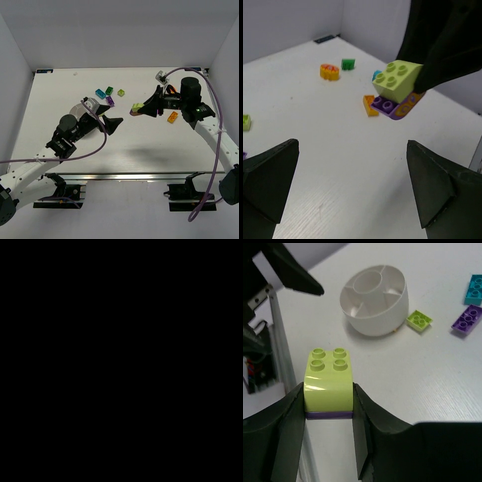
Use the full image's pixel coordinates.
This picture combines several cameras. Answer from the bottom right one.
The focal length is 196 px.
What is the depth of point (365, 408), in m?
0.096
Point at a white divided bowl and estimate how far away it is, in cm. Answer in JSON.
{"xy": [374, 300], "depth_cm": 40.3}
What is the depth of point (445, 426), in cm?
3.3
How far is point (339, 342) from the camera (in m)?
0.520
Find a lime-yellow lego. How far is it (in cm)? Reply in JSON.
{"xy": [328, 378], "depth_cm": 13.3}
